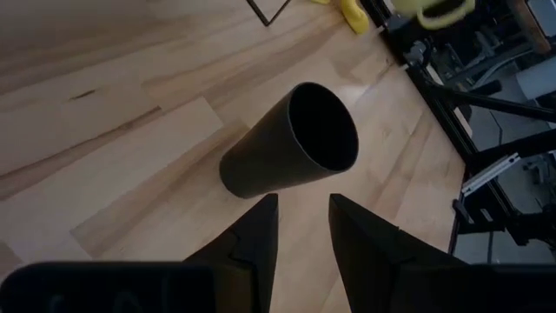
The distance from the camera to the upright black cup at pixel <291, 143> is 20.0 cm.
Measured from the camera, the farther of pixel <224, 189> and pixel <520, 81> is pixel <520, 81>.
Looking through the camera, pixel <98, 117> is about 24.6 cm away.
